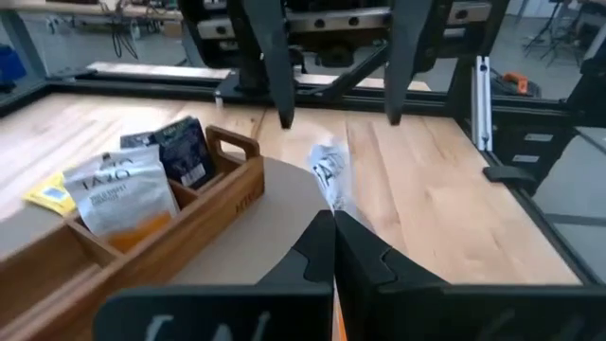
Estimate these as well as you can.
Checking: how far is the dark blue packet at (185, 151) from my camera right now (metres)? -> 0.311m.
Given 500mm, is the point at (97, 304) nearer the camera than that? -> Yes.
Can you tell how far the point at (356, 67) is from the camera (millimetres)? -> 506mm.
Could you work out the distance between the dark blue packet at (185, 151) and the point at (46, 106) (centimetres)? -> 37.5cm.
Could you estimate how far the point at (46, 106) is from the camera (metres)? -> 0.505m.
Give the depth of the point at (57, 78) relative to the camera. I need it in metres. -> 0.555m.
